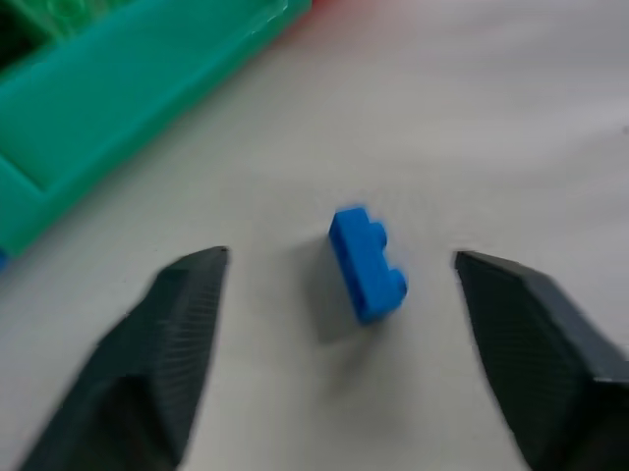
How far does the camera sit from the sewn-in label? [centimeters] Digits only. not in this picture
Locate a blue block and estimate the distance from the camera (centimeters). column 367, row 263, 11.3 cm
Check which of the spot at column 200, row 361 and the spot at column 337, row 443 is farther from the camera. spot at column 337, row 443
